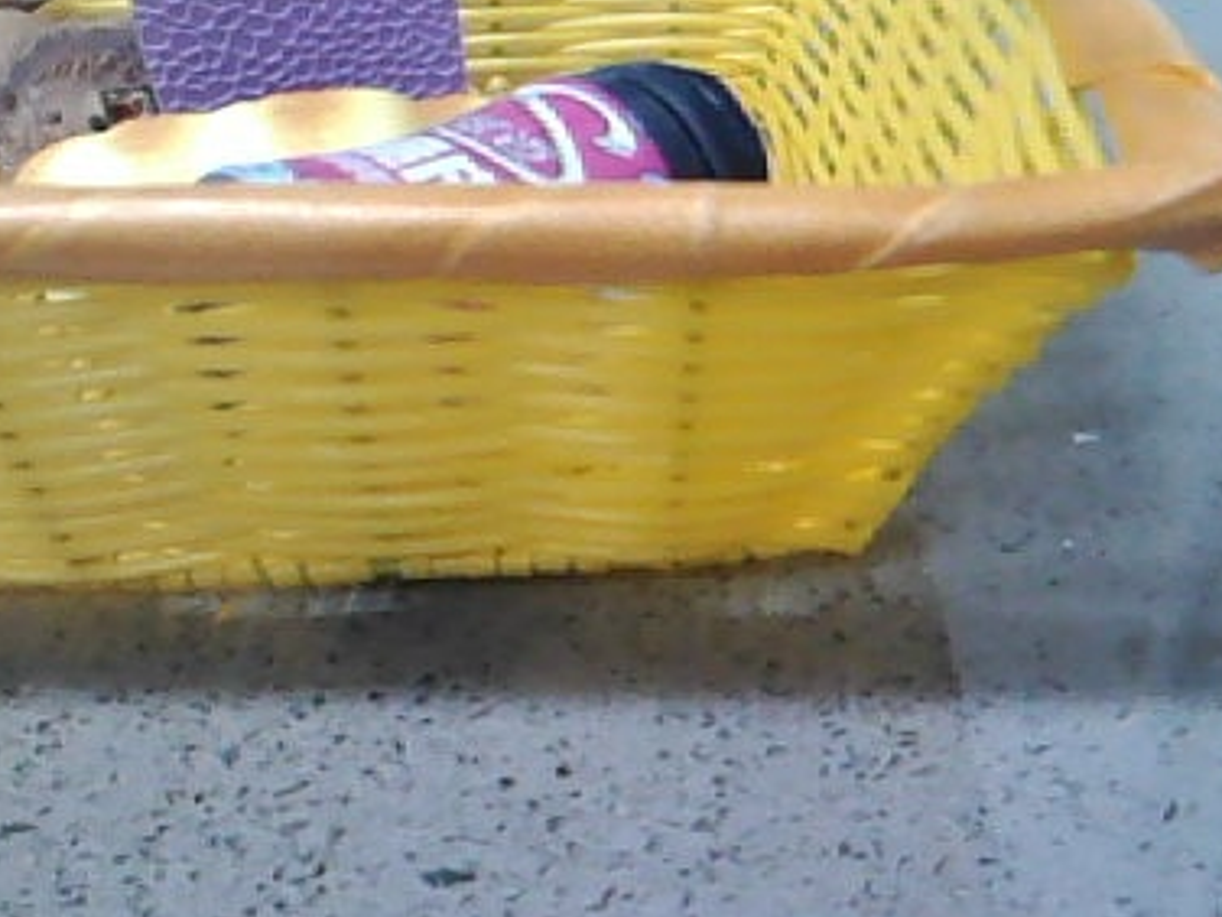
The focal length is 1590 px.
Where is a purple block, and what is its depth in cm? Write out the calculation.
Pixel: (245, 17)
Edges: (138, 22), (456, 22)
Size in the image = 456 - 138 = 318 px
True size ≈ 5.8 cm
Depth = focal length · true size / size in the image = 1590 · 5.8 / 318 = 29.0 cm
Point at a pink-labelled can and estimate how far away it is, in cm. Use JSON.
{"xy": [648, 121], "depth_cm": 23.6}
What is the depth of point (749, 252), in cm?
15.8
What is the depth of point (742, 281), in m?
0.167
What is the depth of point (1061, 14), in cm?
21.0
